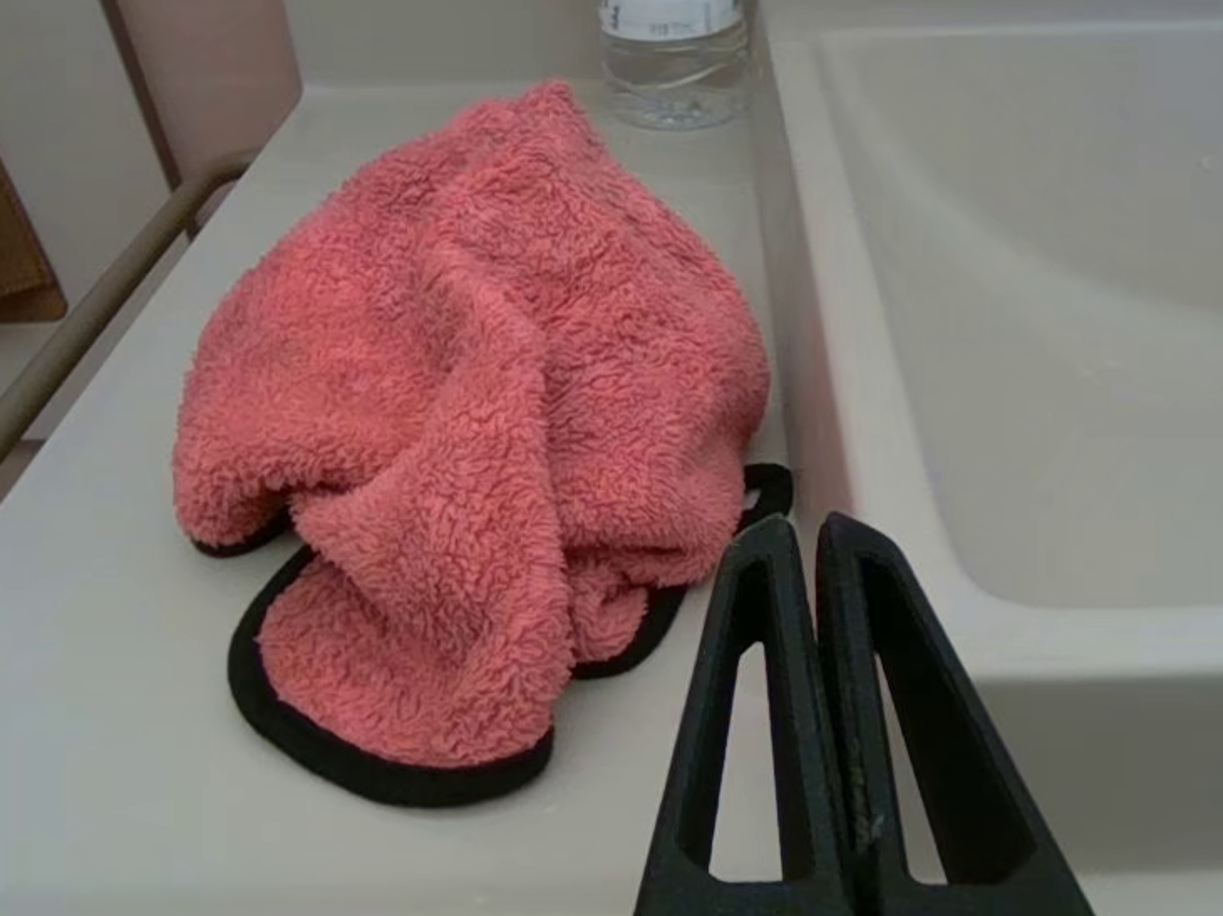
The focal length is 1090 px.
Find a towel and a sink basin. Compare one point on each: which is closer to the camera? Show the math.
Towel: at (474, 396), depth: about 21.4 cm
Sink basin: at (1188, 257), depth: about 46.2 cm
Compare the depths: 21.4 < 46.2
Closer to the camera: towel
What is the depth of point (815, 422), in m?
0.254
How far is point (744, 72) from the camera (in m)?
0.498
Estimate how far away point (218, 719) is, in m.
0.236
